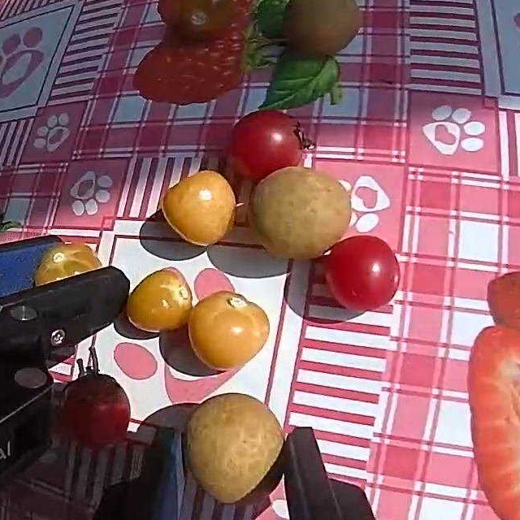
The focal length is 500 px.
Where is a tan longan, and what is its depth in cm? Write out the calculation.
Pixel: (234, 447)
Edge pixels: (234, 393), (234, 504)
Size in pixels = 504 − 393 = 111 px
True size ≈ 2.6 cm
Distance from the camera = focal length × true size / size in pixels = 500 × 2.6 / 111 = 11.7 cm
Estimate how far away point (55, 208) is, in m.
0.186
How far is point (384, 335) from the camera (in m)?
0.136
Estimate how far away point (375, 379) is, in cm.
13.5
